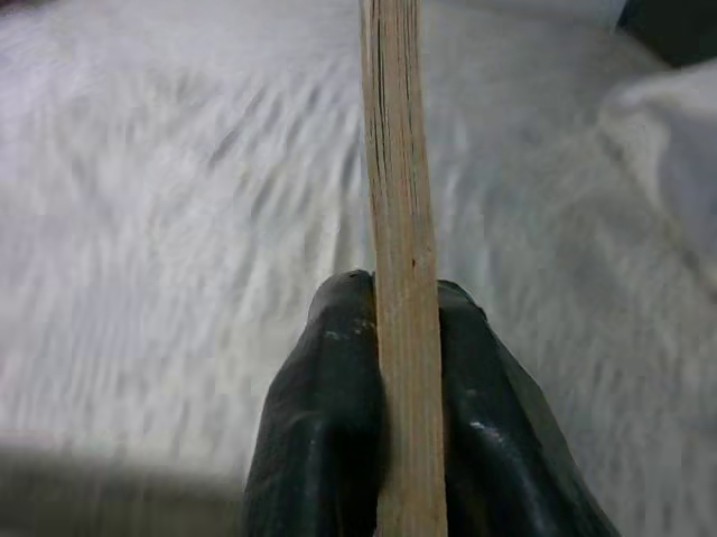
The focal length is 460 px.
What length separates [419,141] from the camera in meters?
0.07

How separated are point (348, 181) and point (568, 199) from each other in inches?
9.41

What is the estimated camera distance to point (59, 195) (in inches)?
14.79

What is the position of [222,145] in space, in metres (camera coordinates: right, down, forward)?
(-0.145, -0.125, 0.469)

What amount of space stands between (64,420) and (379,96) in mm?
253

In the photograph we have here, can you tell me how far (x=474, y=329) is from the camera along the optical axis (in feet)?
0.23

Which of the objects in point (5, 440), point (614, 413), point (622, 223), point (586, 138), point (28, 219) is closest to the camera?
point (5, 440)

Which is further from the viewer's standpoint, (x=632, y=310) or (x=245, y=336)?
(x=632, y=310)

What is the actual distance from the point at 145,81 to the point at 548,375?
57.2cm

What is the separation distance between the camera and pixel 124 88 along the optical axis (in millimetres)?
548

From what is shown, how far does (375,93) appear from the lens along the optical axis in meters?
0.08

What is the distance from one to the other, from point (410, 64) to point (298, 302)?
252 millimetres

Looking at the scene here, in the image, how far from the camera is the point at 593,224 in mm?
458

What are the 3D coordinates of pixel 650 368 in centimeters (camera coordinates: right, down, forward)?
(20.2, 7.2, 31.9)

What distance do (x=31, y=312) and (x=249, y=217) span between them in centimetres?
16.6

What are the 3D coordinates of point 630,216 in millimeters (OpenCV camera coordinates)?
(287, -54, 487)

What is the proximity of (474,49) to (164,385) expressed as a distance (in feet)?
2.90

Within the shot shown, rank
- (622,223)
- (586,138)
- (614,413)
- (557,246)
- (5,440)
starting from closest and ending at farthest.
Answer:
1. (5,440)
2. (614,413)
3. (557,246)
4. (622,223)
5. (586,138)

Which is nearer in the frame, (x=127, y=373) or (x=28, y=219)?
(x=127, y=373)

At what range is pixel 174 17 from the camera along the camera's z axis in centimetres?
80.6

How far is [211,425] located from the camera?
245 mm

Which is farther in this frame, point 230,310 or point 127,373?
point 230,310

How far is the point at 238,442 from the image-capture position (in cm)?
24.1
